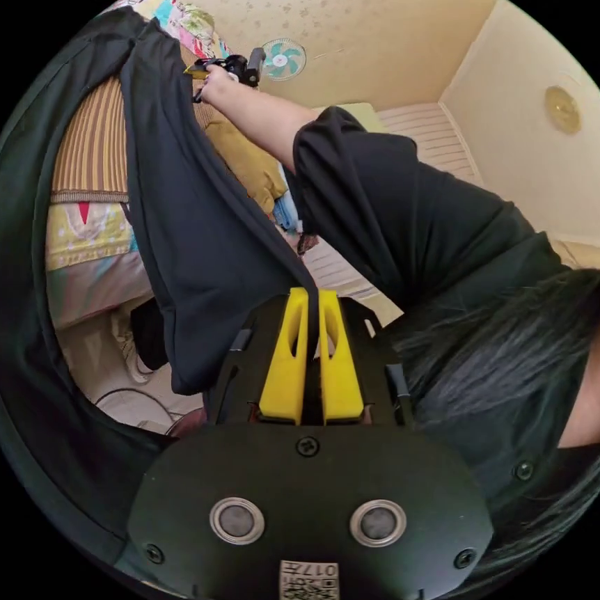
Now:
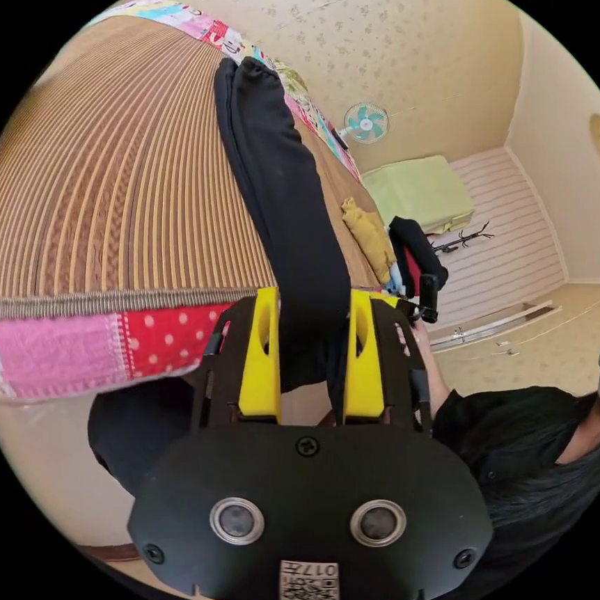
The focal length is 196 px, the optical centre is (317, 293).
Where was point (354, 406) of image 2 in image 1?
on the gripper
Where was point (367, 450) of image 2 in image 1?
on the gripper
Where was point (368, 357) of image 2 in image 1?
moved
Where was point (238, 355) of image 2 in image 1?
on the gripper
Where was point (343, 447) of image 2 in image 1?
on the gripper
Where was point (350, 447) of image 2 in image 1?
on the gripper
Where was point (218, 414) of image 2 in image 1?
on the gripper
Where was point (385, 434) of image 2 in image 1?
on the gripper
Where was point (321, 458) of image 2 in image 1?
on the gripper
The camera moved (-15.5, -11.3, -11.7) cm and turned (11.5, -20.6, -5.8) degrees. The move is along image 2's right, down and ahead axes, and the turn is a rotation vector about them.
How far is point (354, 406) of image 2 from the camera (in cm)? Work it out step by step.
Match in image 1: it moves with the camera, so can't triangulate
Depth by eye ≈ 6.3 cm
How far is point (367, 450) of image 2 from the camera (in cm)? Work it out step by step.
Match in image 1: it moves with the camera, so can't triangulate
Depth by eye ≈ 4.4 cm
